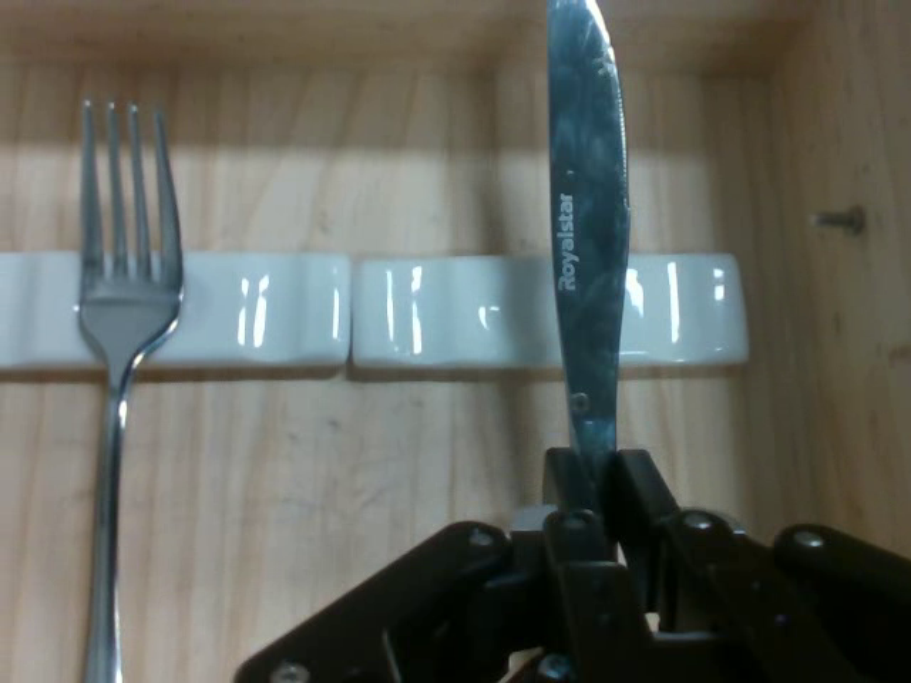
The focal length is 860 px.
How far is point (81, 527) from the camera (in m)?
0.236
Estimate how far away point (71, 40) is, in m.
0.260
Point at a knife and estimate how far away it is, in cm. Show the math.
Position in the image: (587, 242)
Edge pixels: (553, 244), (628, 242)
Size in pixels = √((628 - 553)² + (244 - 242)²) = 75 px
True size ≈ 1.6 cm
Distance from the camera = focal length × true size / size in pixels = 860 × 1.6 / 75 = 18.3 cm
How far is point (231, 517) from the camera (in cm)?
23.8
